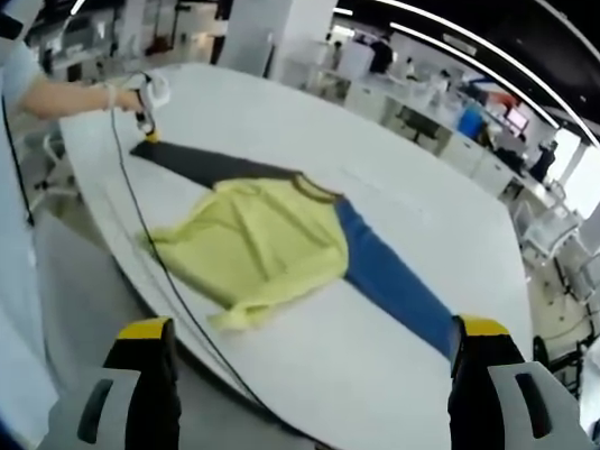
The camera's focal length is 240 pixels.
Camera distance of the surface at column 302, row 141?
A) 111 centimetres
B) 74 centimetres

B

Estimate depth: the surface at column 268, row 259.
A) 39 centimetres
B) 67 centimetres

A

Q: distance between the surface at column 320, row 407 and the surface at column 197, row 193?
A) 86 centimetres
B) 45 centimetres

B

